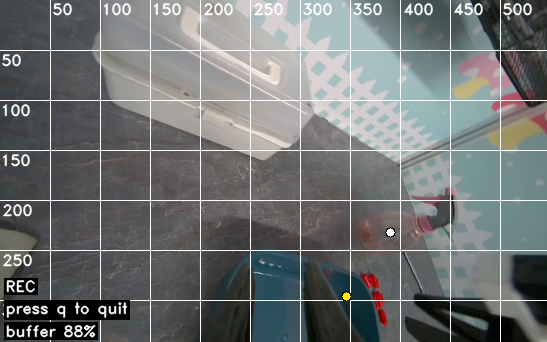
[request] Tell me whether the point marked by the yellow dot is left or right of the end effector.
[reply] right
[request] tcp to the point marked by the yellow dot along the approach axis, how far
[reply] 125 mm
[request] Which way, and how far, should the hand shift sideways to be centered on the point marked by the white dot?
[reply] 240 mm right
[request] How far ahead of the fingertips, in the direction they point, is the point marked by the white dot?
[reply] 234 mm
